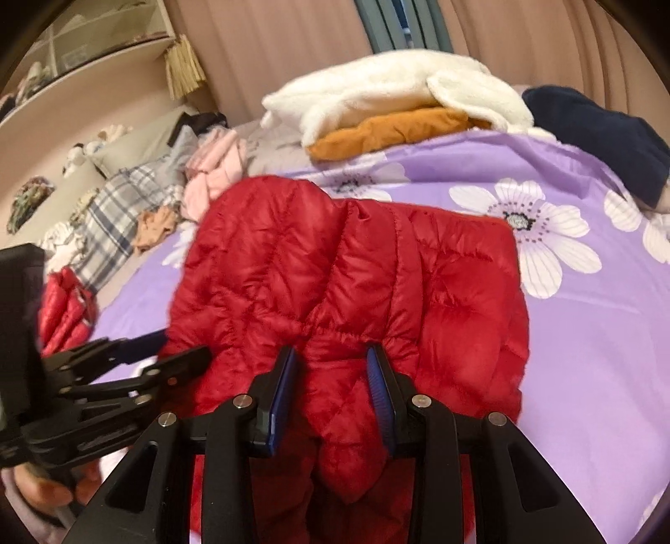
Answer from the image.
[request] What is the true 3D distance from pixel column 492, row 220 to pixel column 457, row 131?
(a) 29.4 cm
(b) 47.1 cm
(c) 120.6 cm
(d) 75.4 cm
[reply] a
[request] Need depth of pixel column 359, row 452 from the camera.
(a) 14.1 cm
(b) 9.4 cm
[reply] b
[request] Pixel column 492, row 220 is how far from the camera?
(a) 7.0 cm
(b) 4.9 cm
(c) 9.9 cm
(d) 14.1 cm
[reply] d
